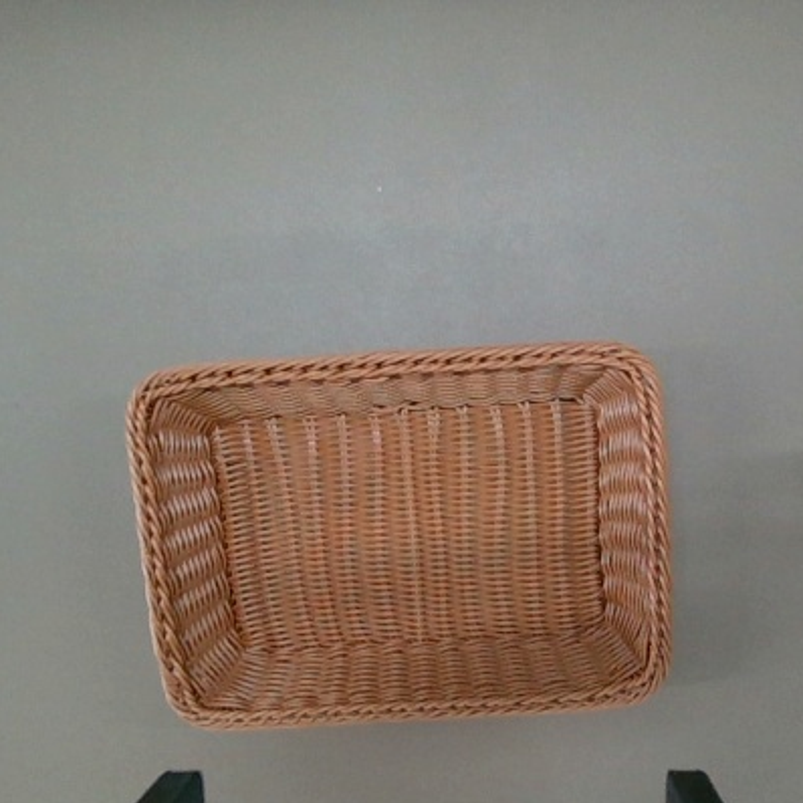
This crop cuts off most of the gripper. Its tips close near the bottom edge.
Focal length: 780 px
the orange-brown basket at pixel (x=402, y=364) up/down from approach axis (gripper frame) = up 11cm
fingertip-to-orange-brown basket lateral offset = left 4cm
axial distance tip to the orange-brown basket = 34cm
